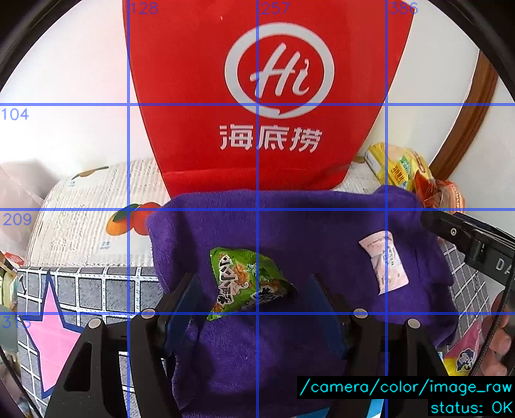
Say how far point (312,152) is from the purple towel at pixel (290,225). They're about 81 millimetres apart.
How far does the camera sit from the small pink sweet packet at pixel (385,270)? 182 millimetres.
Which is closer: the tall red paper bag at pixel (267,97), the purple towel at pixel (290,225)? The tall red paper bag is closer to the camera.
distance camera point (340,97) Close to 133 millimetres.
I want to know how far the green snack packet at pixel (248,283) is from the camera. 141 millimetres from the camera.
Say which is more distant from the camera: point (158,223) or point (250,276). The farther one is point (158,223).
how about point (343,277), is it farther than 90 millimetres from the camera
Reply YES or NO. YES.
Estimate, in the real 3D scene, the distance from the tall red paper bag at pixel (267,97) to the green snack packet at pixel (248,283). They're about 144 millimetres apart.
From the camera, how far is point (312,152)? It's about 187 millimetres away.
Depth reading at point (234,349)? About 145 millimetres from the camera.
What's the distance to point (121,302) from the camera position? 153 millimetres.
